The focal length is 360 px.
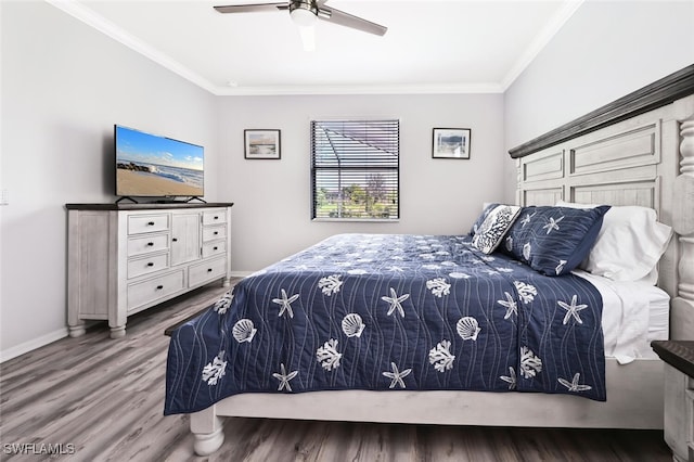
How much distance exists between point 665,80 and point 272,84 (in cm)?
402

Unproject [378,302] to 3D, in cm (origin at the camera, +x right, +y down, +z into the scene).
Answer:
(13, 29, 146)

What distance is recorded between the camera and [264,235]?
16.0 feet

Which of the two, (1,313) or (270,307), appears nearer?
(270,307)

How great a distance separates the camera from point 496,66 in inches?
154

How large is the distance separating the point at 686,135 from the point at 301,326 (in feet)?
5.71

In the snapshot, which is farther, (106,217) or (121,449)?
(106,217)

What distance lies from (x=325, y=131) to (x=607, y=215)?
11.7 ft

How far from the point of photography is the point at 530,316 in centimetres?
140

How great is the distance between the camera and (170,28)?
10.5 ft

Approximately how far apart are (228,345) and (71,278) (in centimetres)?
206

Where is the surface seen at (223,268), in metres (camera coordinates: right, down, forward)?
(-1.48, 0.45, 4.34)

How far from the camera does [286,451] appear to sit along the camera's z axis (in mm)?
1450

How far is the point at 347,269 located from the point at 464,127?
3542 mm

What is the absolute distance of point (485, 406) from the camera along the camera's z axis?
1.43m

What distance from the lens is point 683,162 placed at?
1485mm

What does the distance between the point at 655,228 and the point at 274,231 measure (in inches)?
158

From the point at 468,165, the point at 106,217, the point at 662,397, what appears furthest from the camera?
the point at 468,165

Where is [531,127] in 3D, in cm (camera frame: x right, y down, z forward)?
(183, -102, 358)

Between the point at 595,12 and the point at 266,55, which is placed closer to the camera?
the point at 595,12

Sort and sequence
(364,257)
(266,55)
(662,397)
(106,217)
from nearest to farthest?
(662,397) → (364,257) → (106,217) → (266,55)

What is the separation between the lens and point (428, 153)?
181 inches

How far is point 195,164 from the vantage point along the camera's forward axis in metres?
4.07
